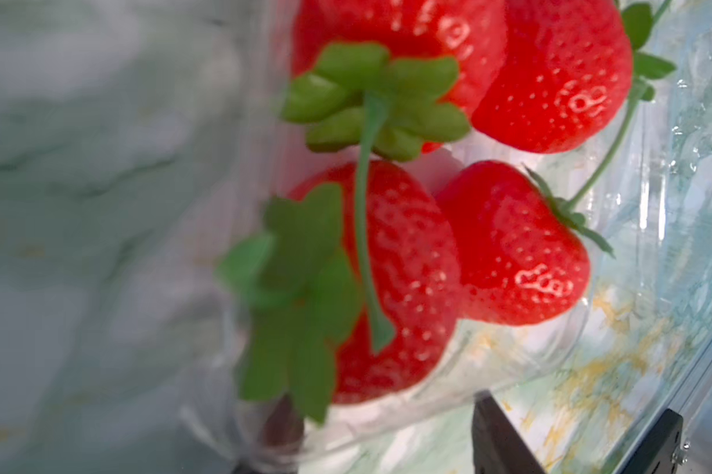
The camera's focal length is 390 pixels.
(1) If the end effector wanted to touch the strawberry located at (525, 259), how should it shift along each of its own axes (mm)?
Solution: 34mm right, 36mm up, 11mm forward
